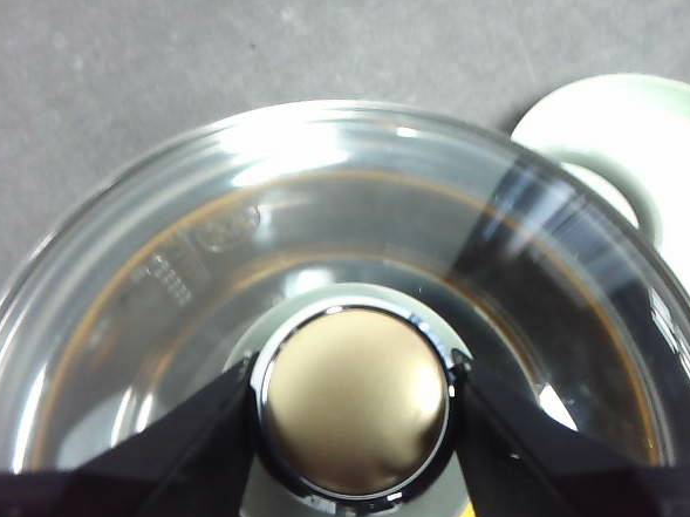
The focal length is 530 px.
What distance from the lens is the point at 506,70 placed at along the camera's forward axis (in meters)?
0.40

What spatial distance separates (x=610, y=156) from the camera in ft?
1.21

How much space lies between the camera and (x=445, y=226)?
223mm

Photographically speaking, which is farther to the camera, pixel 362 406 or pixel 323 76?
pixel 323 76

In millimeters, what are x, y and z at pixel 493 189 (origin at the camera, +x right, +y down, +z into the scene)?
(60, -28, 212)

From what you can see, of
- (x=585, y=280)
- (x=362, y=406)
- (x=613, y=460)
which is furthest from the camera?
(x=585, y=280)

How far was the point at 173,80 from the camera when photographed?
39.0cm

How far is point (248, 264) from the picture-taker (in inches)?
8.96

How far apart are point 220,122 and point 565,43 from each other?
32.0 cm

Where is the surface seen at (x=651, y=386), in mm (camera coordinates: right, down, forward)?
(109, 46, 189)

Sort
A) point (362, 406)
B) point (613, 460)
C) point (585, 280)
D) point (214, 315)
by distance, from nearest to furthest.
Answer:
point (613, 460) < point (362, 406) < point (585, 280) < point (214, 315)

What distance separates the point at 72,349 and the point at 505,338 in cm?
17.0

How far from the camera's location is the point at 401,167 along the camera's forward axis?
215 millimetres

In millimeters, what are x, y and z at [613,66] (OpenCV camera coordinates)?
(205, -147, 405)

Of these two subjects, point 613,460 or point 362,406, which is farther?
point 362,406

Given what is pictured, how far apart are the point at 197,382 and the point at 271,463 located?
133mm

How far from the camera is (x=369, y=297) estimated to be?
0.414ft

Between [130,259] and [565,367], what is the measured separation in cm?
17.4

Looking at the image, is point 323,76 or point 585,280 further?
point 323,76

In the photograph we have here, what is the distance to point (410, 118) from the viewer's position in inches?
8.33

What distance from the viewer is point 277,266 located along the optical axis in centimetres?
23.2

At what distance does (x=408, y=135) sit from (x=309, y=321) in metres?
0.12

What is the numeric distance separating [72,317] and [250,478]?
0.345 ft
